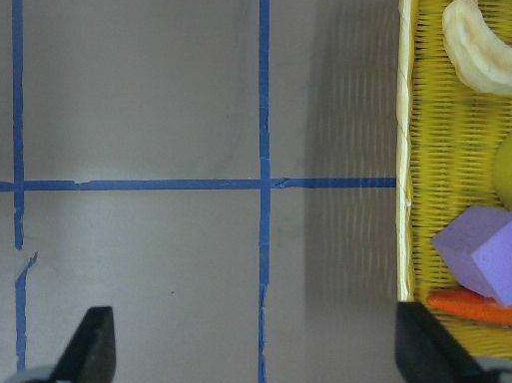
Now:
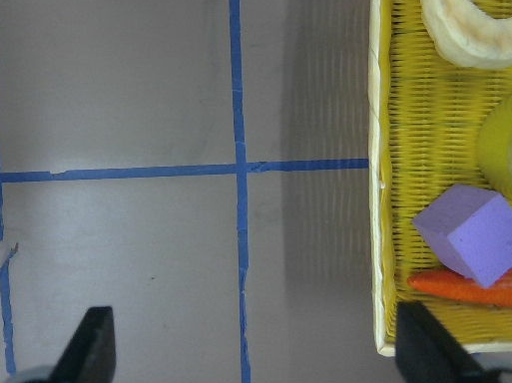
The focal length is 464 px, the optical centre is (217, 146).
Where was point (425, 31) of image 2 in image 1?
[446, 57]
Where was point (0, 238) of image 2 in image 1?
[19, 247]
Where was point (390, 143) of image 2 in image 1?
[411, 163]
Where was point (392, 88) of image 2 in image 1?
[414, 110]
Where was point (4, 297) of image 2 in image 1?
[19, 308]
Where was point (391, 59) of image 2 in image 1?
[413, 83]
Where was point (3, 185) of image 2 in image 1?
[25, 193]
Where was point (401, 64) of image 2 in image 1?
[423, 88]
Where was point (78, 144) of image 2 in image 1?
[104, 154]
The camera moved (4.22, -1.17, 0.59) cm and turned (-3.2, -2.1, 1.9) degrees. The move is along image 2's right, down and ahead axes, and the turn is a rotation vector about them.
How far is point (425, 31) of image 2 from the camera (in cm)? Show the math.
Match in image 1: (446, 57)
Lens distortion: small
With the camera's turn undone = (446, 57) rotated by (3.2, 2.1, -1.9) degrees = (467, 20)
Shift in x = 467 - 425 = 42 px
Pixels from centre = 467 - 217 = 250 px
Depth = (focal length * move right - pixels from centre * move ahead) / shift = (464 * 4.22 - 250 * 0.59) / 42 = (1958.08 - 147.5) / 42 = 1810.58 / 42 = 43.1 cm
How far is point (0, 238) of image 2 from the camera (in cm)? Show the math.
Match in image 1: (19, 247)
Lens distortion: small
With the camera's turn undone = (19, 247) rotated by (3.2, 2.1, -1.9) degrees = (44, 225)
Shift in x = 44 - 0 = 44 px
Pixels from centre = 44 - 217 = -173 px
Depth = (focal length * move right - pixels from centre * move ahead) / shift = (464 * 4.22 - (-173) * 0.59) / 44 = (1958.08 - (-102.07)) / 44 = 2060.15 / 44 = 46.8 cm
